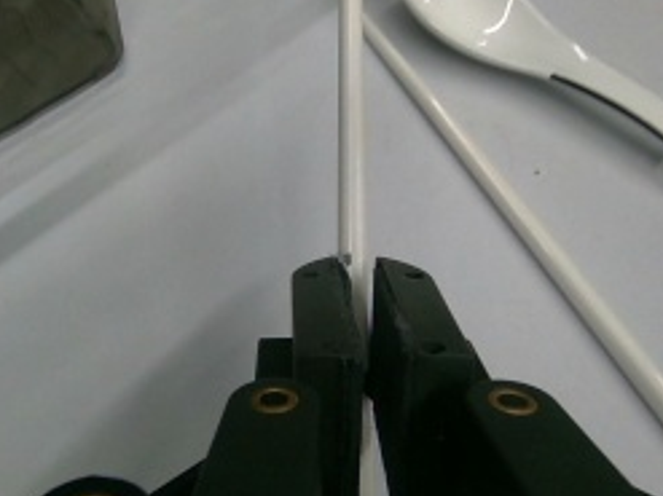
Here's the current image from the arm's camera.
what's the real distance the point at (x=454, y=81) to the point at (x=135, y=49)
My estimate is 10.0 centimeters.
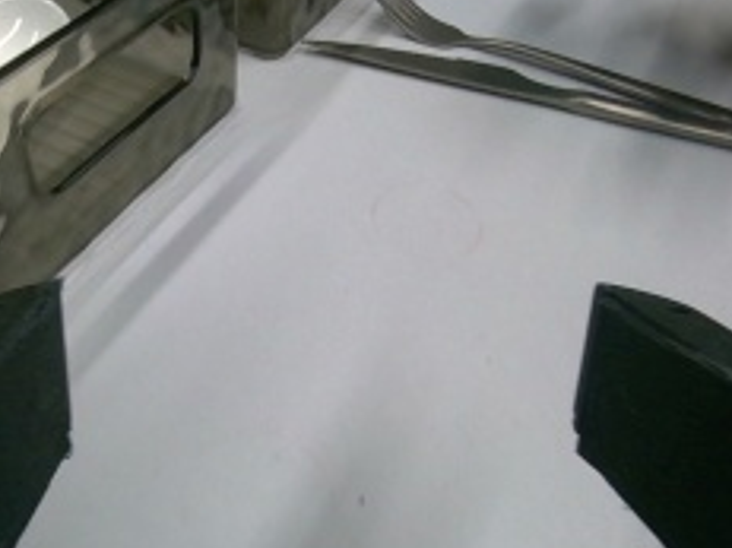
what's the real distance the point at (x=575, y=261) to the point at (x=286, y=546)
My estimate is 14.1 centimeters.
